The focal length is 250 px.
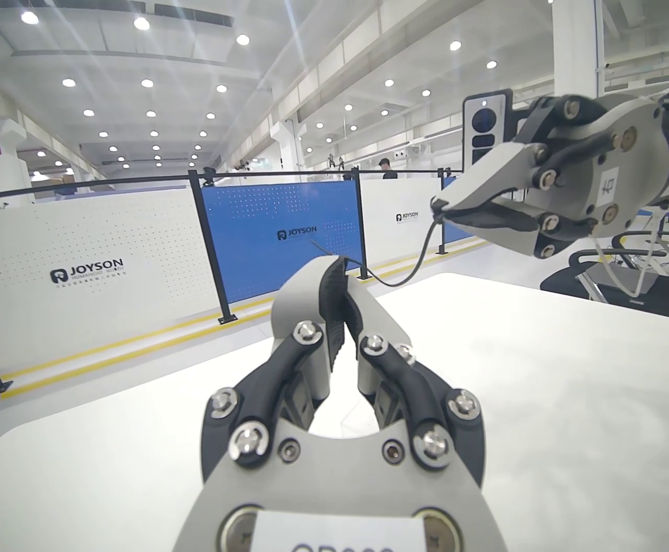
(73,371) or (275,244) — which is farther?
(275,244)

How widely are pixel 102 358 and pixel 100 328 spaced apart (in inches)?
8.87

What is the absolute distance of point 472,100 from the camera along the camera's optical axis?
7.58 inches

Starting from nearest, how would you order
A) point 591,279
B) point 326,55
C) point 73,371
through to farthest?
point 591,279 < point 73,371 < point 326,55

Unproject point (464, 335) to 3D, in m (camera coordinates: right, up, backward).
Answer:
(0.220, -0.105, -0.437)

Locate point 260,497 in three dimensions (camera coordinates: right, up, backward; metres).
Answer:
(-0.018, -0.049, -0.052)

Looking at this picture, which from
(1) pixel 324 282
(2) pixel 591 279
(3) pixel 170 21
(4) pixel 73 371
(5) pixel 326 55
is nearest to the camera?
(1) pixel 324 282

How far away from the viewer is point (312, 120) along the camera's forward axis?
18.386 feet

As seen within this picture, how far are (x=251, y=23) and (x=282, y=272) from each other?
3.62 m

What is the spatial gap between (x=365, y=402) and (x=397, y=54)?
5.82 m

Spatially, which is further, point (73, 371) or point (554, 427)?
point (73, 371)

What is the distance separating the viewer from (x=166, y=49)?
3248 millimetres

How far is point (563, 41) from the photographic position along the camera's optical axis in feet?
9.01

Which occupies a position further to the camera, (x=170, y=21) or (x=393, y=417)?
(x=170, y=21)

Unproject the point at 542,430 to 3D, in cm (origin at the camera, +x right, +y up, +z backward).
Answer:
(21.3, -16.3, -24.6)

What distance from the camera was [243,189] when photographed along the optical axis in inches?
82.21

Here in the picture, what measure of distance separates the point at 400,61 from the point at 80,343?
6.07 metres

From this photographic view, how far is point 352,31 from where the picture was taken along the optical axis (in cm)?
392.9

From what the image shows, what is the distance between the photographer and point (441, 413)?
0.223 ft

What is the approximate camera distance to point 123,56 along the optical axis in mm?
3117

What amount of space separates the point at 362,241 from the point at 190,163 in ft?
19.11

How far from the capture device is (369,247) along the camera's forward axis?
2920 millimetres

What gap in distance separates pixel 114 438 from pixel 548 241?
47.1 cm
